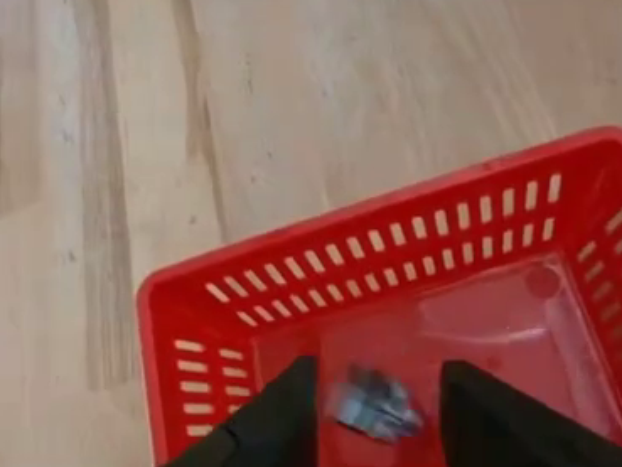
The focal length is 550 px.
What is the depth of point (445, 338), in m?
0.196
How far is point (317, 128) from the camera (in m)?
0.237
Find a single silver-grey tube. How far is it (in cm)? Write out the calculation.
Pixel: (375, 405)
Edge pixels: (336, 386), (419, 427)
Span in the image = √((419 - 336)² + (427 - 386)²) = 93 px
Physical span ≈ 3.2 cm
Depth = focal length · physical span / span in the image = 550 · 3.2 / 93 = 18.9 cm
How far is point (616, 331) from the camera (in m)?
0.171
